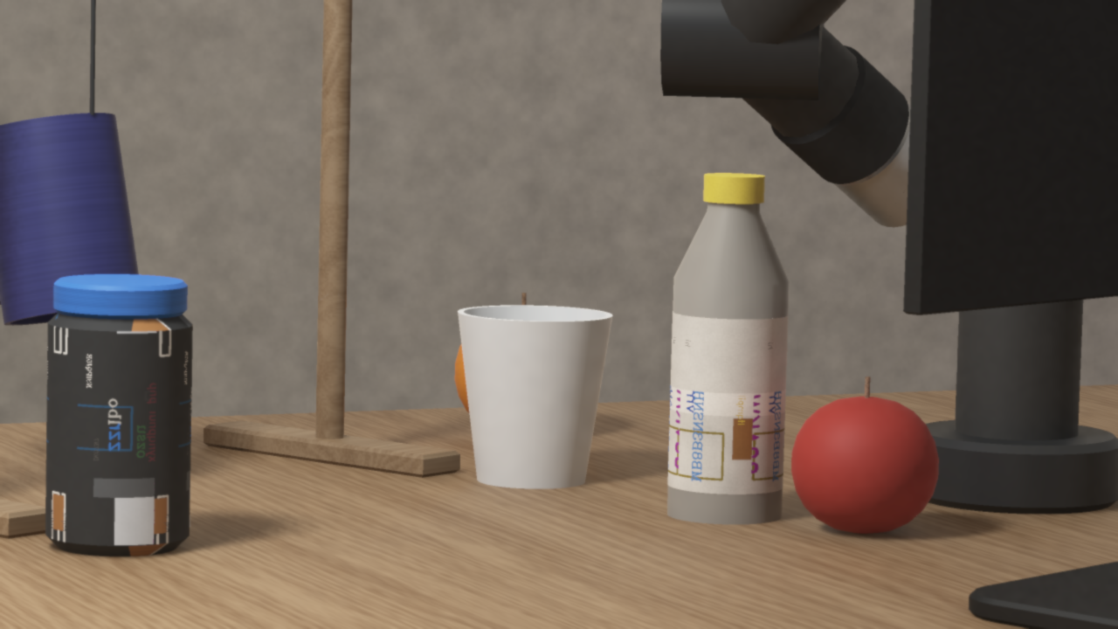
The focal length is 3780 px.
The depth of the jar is 1.7 m.
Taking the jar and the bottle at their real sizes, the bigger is the bottle.
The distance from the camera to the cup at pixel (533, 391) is 1.9 m.
